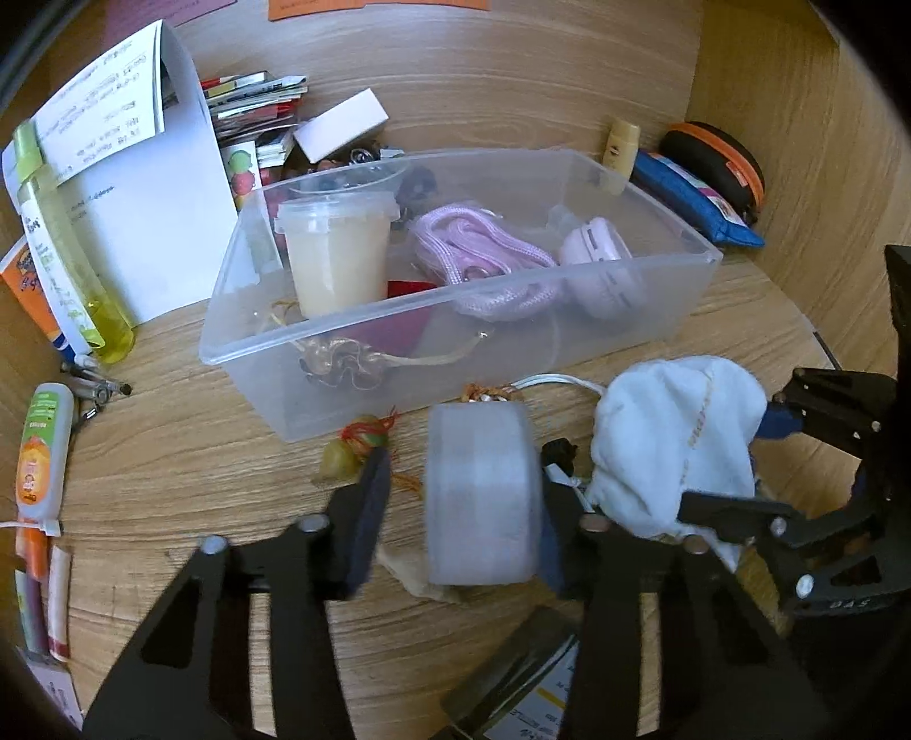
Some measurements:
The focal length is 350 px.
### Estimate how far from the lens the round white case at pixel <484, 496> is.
8.6 centimetres

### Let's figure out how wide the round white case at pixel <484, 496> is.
3.2 centimetres

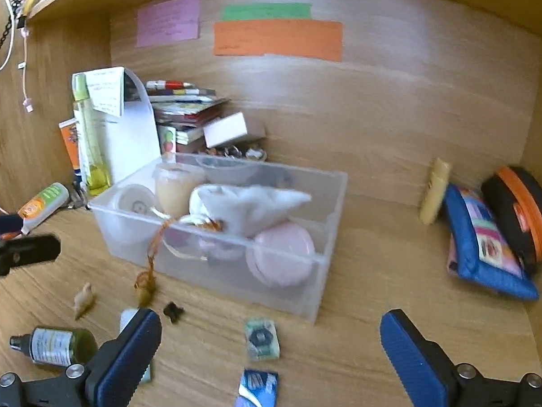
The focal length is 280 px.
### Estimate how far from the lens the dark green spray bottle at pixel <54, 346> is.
15.4 centimetres

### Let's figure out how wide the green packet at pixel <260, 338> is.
2.6 centimetres

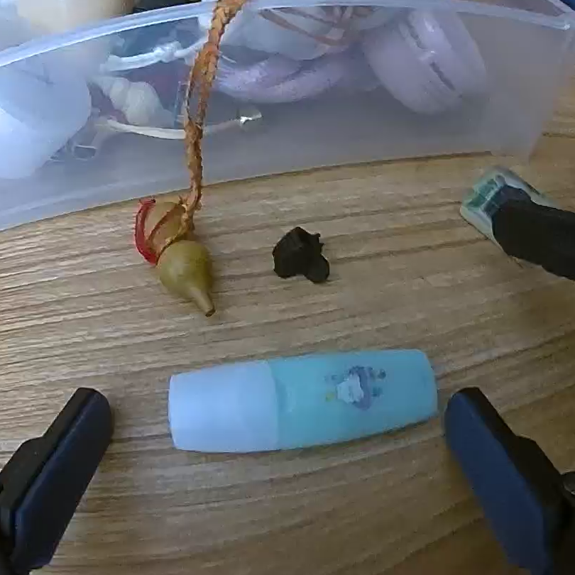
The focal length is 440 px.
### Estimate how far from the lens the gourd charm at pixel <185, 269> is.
12.8 centimetres

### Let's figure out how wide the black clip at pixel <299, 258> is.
1.8 centimetres

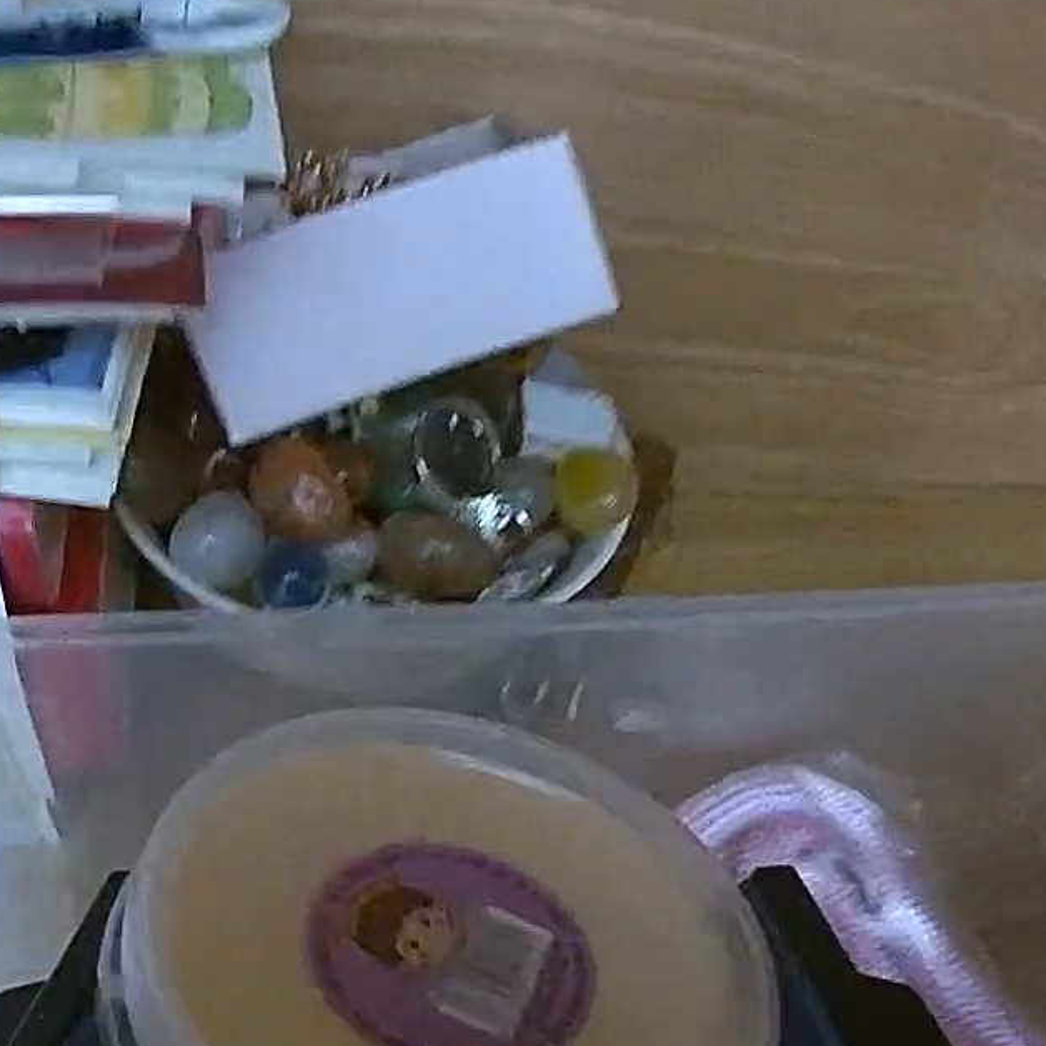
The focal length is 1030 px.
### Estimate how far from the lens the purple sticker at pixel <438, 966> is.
8.9 centimetres

